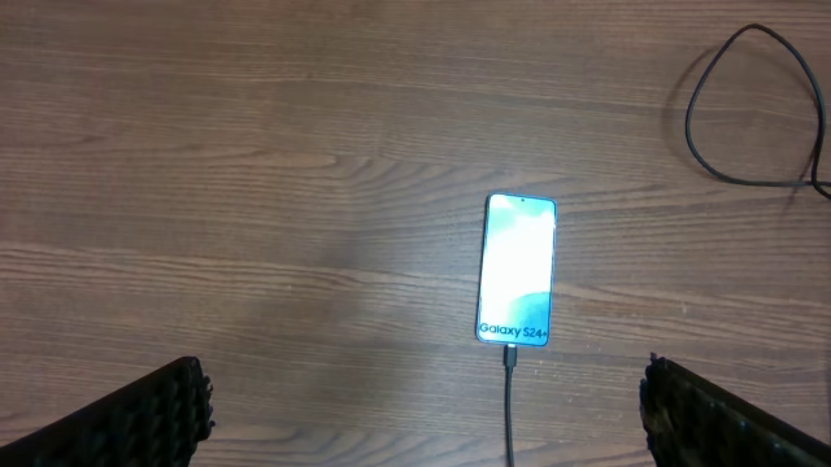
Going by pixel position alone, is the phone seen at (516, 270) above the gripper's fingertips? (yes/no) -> yes
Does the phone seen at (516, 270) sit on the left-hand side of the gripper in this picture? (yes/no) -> no
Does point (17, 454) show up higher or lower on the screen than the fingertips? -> lower
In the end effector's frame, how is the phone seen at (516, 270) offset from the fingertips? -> 0.105 m right / 0.158 m down / 0.313 m forward
